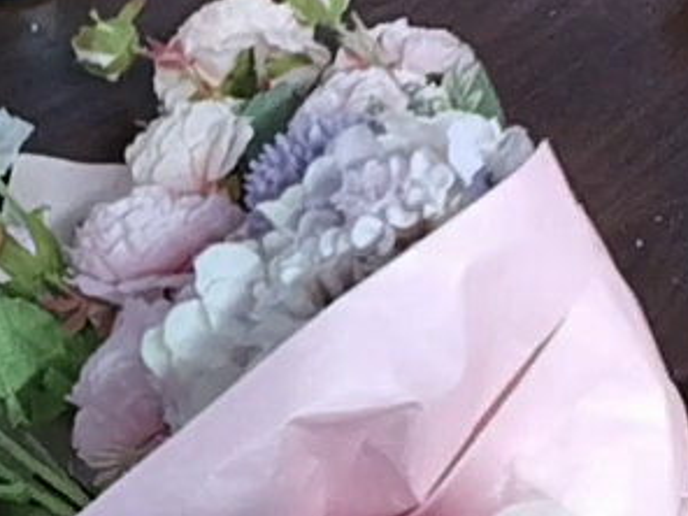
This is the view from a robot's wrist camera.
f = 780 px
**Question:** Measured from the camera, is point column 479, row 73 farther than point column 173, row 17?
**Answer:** no

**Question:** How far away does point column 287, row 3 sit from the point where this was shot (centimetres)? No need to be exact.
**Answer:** approximately 33 centimetres

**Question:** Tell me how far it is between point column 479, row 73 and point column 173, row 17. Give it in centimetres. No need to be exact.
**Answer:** approximately 18 centimetres

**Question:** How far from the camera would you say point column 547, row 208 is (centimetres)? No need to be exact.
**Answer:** approximately 20 centimetres

